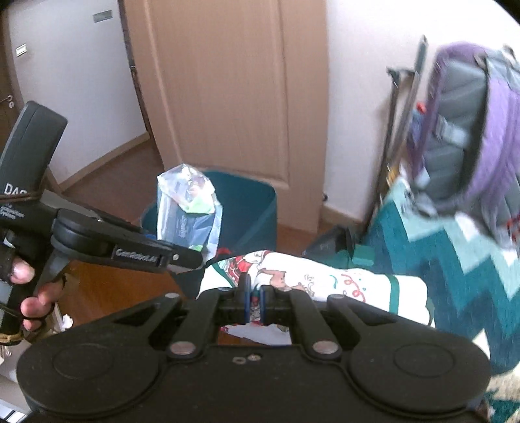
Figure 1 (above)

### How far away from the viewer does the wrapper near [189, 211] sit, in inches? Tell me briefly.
The wrapper near [189, 211] sits 9.6 inches from the camera.

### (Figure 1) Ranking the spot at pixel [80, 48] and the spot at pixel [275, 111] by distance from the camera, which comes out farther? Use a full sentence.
Given the spot at pixel [80, 48] and the spot at pixel [275, 111], the farther one from the lens is the spot at pixel [80, 48].

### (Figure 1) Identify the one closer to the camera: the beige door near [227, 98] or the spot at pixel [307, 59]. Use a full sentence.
Out of the beige door near [227, 98] and the spot at pixel [307, 59], closest to the camera is the spot at pixel [307, 59].

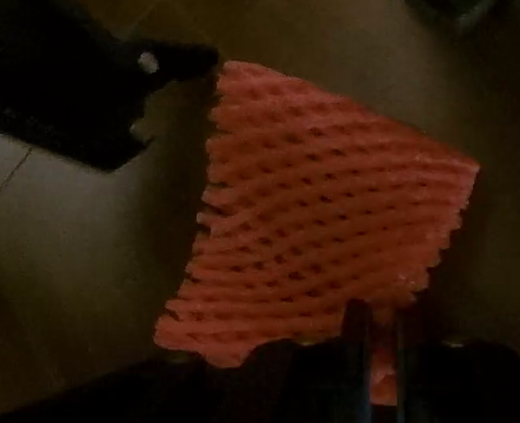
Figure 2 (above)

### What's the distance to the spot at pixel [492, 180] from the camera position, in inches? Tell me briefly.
The depth of the spot at pixel [492, 180] is 6.7 inches.

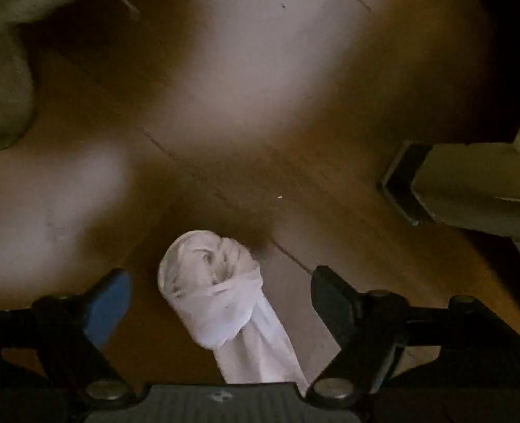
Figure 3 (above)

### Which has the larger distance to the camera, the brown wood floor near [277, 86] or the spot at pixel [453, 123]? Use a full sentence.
Of the pair the brown wood floor near [277, 86] and the spot at pixel [453, 123], the one farther out is the spot at pixel [453, 123].

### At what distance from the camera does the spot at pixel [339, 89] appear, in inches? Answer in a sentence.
The distance from the camera to the spot at pixel [339, 89] comes out to 7.5 inches.

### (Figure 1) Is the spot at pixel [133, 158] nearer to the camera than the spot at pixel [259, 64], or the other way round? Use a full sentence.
Between the spot at pixel [259, 64] and the spot at pixel [133, 158], the lens is nearest to the spot at pixel [259, 64].

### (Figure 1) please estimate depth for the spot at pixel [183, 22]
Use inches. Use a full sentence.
The camera is separated from the spot at pixel [183, 22] by 23.8 inches.

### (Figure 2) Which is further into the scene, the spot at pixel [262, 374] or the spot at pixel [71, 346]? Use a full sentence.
When the spot at pixel [262, 374] and the spot at pixel [71, 346] are compared by camera distance, the farther is the spot at pixel [71, 346].

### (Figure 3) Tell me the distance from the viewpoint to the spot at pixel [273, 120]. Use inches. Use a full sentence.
The distance from the camera to the spot at pixel [273, 120] is 7.2 inches.

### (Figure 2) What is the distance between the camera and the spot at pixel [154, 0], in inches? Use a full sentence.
The distance from the camera to the spot at pixel [154, 0] is 9.7 inches.

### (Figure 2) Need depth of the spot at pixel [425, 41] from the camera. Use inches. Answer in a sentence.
The distance from the camera to the spot at pixel [425, 41] comes out to 7.4 inches.

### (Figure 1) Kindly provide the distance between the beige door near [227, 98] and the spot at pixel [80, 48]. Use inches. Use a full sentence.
The estimated distance from the spot at pixel [80, 48] to the beige door near [227, 98] is 67.4 inches.

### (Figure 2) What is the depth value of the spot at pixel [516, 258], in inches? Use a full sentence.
From the lens, the spot at pixel [516, 258] is about 6.3 inches away.

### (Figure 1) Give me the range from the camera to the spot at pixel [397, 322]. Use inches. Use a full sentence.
The depth at the spot at pixel [397, 322] is 2.5 inches.

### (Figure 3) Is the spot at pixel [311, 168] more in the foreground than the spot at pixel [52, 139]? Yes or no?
No

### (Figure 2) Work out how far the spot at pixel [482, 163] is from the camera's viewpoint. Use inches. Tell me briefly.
The depth of the spot at pixel [482, 163] is 6.8 inches.

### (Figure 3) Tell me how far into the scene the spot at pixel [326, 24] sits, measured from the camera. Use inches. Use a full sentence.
The z-distance from the camera to the spot at pixel [326, 24] is 7.3 inches.

